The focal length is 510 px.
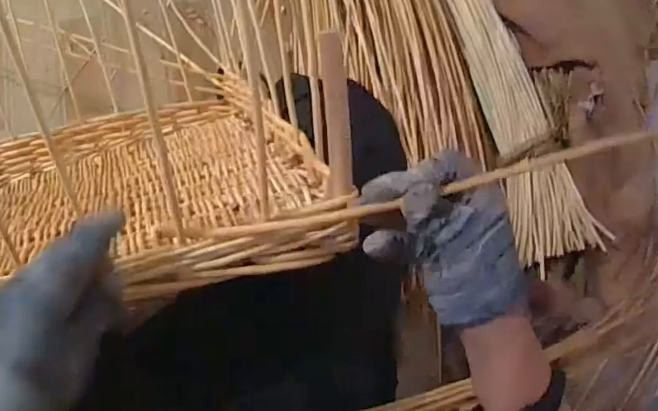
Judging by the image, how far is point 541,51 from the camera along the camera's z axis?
90.4 cm

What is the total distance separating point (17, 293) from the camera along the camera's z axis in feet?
0.655

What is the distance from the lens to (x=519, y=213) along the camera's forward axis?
917mm

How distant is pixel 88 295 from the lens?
229mm

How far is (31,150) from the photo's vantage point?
0.617 meters

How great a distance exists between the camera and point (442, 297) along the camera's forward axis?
1.106 feet

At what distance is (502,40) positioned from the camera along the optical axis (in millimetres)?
957

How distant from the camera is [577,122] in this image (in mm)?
872
